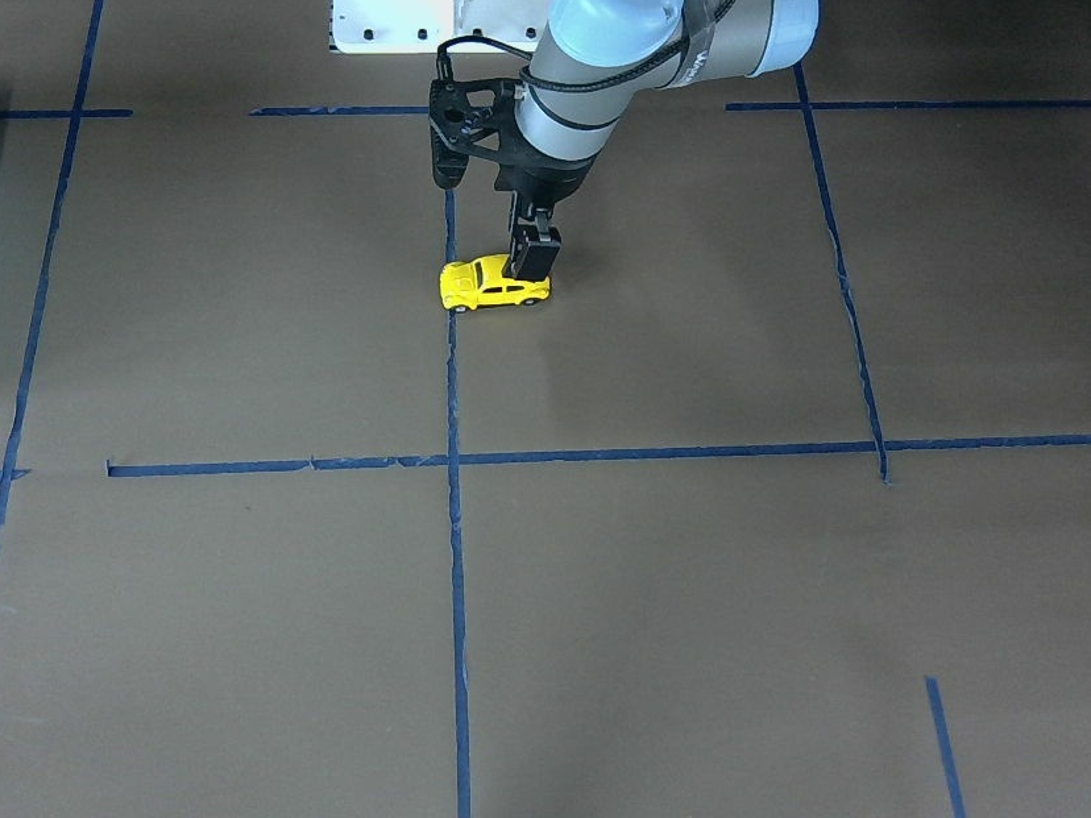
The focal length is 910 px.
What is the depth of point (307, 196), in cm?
94.3
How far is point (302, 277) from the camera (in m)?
0.901
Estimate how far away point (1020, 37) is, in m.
1.074
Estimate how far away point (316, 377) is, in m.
0.862
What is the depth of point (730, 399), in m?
0.871
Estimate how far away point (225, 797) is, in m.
0.714
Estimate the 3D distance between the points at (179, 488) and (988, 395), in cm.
76.7
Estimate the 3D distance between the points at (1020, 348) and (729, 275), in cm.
29.8
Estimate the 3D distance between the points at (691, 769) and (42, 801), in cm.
51.0
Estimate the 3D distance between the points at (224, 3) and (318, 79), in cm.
15.5
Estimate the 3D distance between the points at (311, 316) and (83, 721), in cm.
39.4
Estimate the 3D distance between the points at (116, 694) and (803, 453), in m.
0.632
